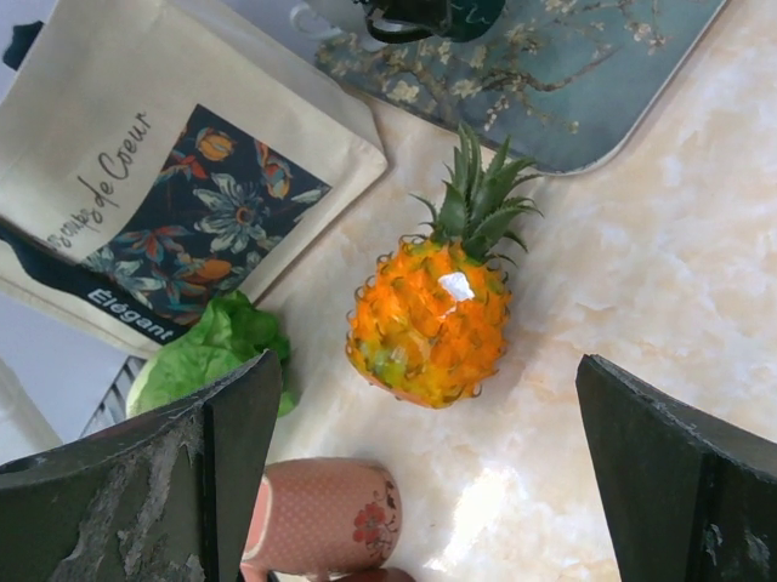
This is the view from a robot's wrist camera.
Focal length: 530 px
L/R of the floral pink mug w.r.t. gripper:
left
forward end effector travel left to the pineapple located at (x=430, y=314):
11 centimeters
